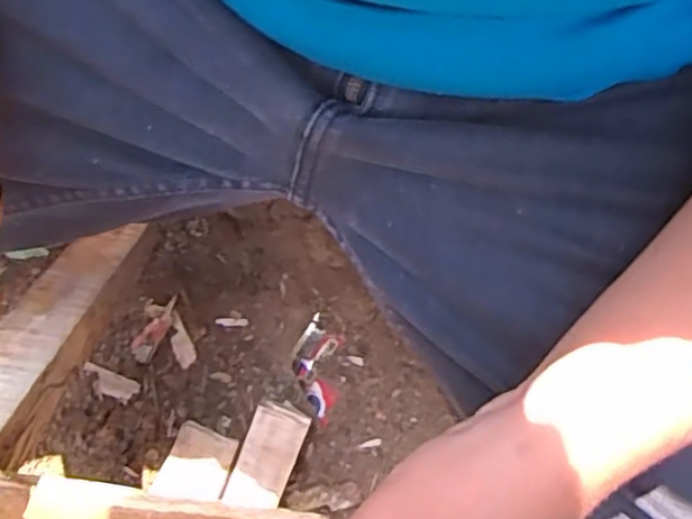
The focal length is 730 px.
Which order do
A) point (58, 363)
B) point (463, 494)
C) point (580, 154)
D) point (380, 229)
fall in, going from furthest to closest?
point (58, 363) → point (380, 229) → point (580, 154) → point (463, 494)

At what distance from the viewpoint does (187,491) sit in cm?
53.2

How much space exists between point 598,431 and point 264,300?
0.360m

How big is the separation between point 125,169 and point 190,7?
87mm

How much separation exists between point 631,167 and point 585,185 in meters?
0.020

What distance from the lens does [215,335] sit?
0.581 meters

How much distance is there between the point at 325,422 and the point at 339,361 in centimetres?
5.0

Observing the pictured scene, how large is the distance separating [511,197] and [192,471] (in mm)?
341

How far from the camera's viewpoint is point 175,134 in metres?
0.337

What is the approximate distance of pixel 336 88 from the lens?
313mm

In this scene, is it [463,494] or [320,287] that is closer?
[463,494]

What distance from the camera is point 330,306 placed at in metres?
0.545

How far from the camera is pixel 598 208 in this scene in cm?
30.0

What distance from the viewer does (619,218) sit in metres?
0.299

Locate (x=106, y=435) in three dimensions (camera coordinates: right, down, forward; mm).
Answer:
(-184, 134, 567)

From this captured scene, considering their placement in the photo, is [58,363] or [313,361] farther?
[313,361]

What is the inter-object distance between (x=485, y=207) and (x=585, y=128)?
53 millimetres

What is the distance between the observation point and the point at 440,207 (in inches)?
12.53

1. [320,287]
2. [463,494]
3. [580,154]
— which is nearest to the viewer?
[463,494]

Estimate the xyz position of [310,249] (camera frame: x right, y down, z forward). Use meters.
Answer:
(-0.026, -0.007, 0.536)

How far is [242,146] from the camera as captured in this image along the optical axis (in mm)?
337

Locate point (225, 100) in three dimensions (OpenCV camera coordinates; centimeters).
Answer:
(-5.3, -7.0, 31.8)
